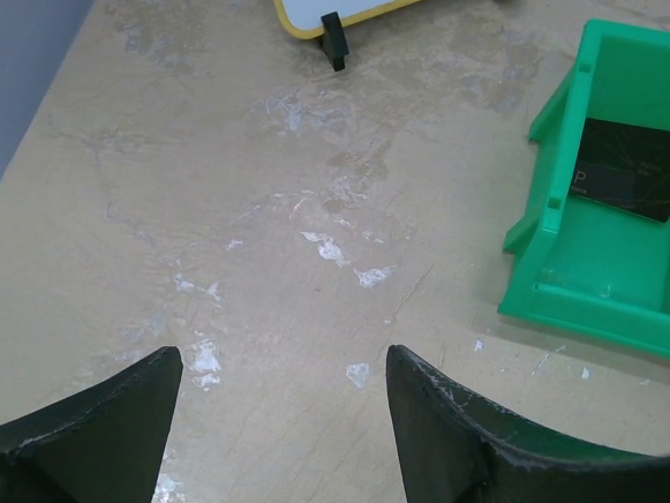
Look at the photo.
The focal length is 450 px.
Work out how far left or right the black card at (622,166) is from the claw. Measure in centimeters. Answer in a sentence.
The lateral offset of the black card at (622,166) from the gripper fingertips is 23.6 cm to the right.
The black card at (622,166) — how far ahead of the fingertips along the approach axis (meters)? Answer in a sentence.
The remaining forward travel before the fingers are even with the black card at (622,166) is 0.192 m.
